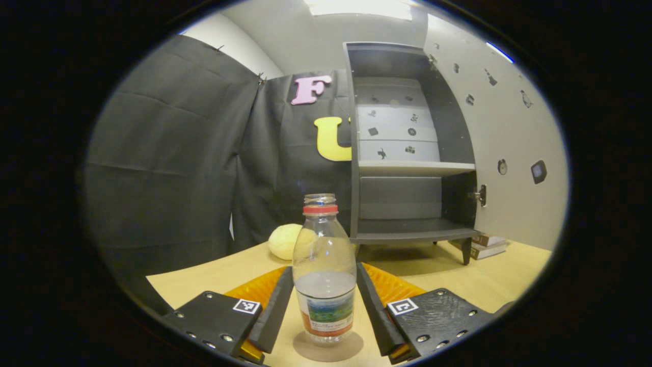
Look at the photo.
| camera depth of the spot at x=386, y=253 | 56.1 centimetres |
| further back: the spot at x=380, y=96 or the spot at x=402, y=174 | The spot at x=380, y=96 |
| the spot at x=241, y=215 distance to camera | 95.8 centimetres |
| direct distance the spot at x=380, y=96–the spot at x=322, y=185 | 64.2 centimetres |
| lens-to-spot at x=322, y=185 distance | 89.5 centimetres |
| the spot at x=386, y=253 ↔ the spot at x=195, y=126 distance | 120.0 centimetres |
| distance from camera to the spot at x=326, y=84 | 100.2 centimetres |
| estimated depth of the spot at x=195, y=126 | 65.8 centimetres |
